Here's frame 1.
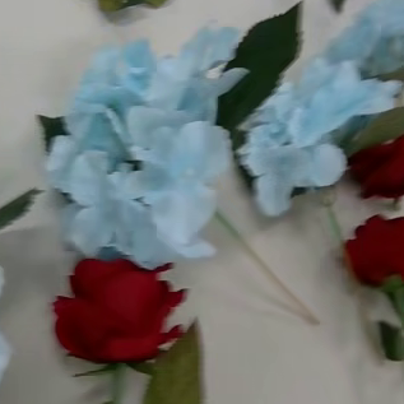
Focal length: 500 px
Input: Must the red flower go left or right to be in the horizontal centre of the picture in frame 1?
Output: right
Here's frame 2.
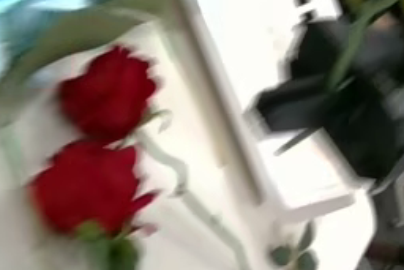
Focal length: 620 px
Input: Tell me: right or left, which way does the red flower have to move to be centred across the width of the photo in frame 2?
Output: right
